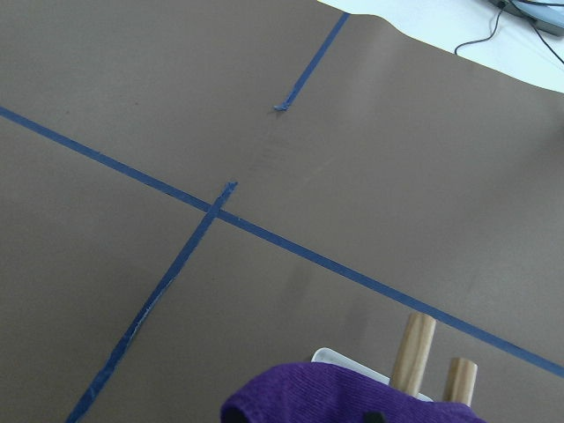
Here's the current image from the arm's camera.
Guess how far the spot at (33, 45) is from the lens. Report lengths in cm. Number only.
52.2

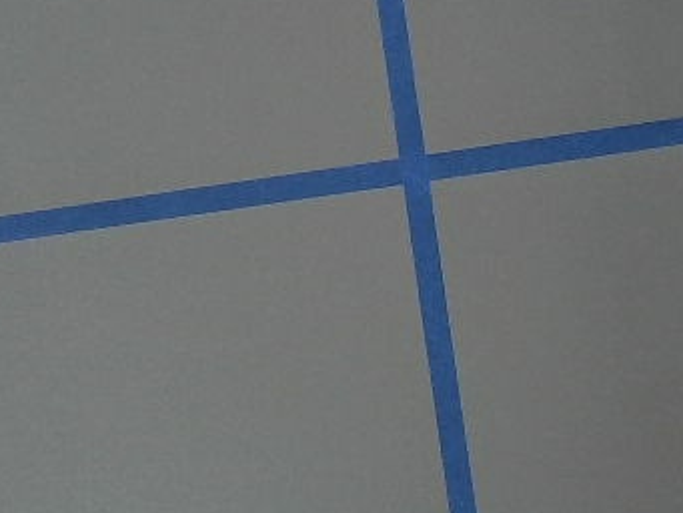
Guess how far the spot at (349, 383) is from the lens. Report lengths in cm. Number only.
35.4

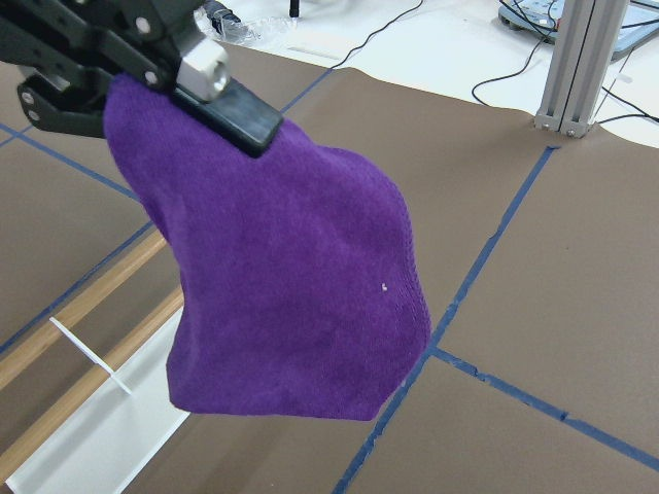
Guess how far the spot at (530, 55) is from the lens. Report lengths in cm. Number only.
97.7

